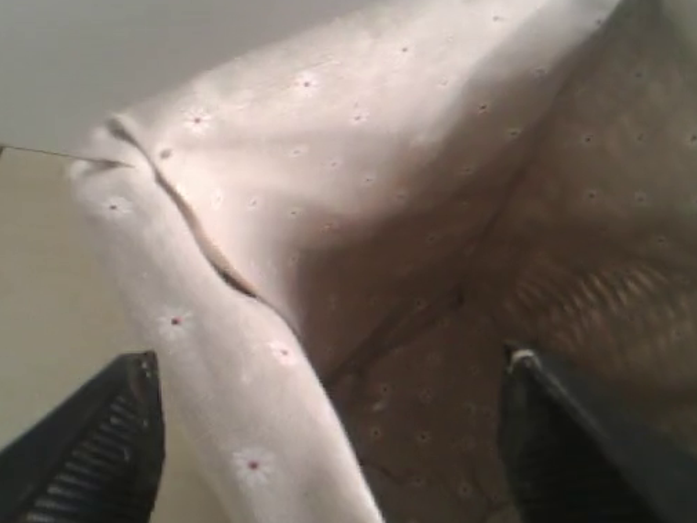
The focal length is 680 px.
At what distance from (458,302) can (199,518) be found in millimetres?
268

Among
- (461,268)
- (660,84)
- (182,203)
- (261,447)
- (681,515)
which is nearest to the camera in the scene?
(681,515)

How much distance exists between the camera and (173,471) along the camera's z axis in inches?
21.08

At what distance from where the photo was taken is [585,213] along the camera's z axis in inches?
17.30

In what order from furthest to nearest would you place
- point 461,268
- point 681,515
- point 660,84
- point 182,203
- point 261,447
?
point 461,268, point 660,84, point 182,203, point 261,447, point 681,515

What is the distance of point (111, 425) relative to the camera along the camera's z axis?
9.5 centimetres

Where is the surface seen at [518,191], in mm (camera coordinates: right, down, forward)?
(118, -49, 475)

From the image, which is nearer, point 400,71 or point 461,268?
point 400,71

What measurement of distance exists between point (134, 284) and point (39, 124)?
0.483 meters

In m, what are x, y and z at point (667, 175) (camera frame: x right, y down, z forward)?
(0.175, -0.047, 0.381)

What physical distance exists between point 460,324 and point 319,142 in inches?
12.27

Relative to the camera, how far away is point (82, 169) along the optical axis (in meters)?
0.236

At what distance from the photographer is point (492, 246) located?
1.744ft

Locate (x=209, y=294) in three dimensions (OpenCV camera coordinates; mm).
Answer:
(-43, 10, 210)

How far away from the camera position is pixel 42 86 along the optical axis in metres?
0.570

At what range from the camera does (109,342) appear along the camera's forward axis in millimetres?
578

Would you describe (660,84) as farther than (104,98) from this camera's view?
No

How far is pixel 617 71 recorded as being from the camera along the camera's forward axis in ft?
1.256

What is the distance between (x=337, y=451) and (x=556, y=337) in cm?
36.2

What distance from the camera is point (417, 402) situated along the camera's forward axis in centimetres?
55.3

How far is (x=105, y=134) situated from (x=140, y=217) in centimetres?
3.8

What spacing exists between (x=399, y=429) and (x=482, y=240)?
0.526 ft

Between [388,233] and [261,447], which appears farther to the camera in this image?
[388,233]
